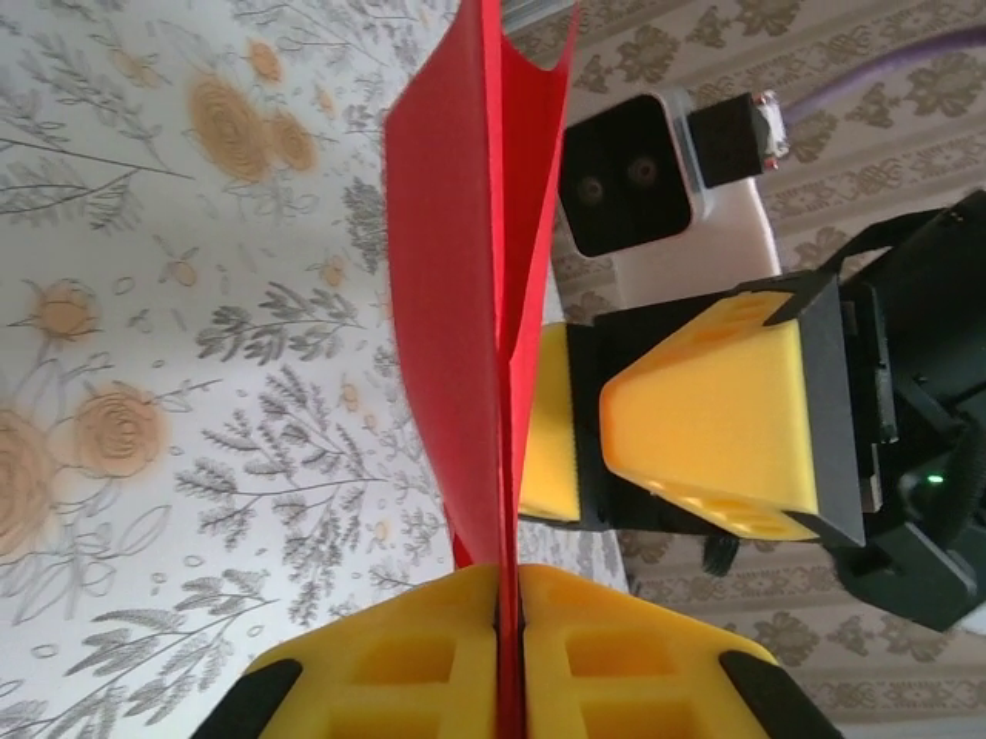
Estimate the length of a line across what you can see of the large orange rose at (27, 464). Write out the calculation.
Actual span ≈ 3.0 cm
Opposite edges: (27, 422), (27, 538)
Apparent span = 538 − 422 = 116 px
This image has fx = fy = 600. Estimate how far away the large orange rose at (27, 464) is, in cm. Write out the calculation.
Depth = focal length × actual span ÷ apparent span = 600 × 3.0 ÷ 116 = 15.5 cm
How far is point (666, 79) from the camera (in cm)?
67.4
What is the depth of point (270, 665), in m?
0.062
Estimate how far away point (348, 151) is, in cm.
34.3
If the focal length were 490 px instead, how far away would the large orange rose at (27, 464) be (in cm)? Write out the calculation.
Depth = focal length × actual span ÷ apparent span = 490 × 3.0 ÷ 116 = 12.7 cm
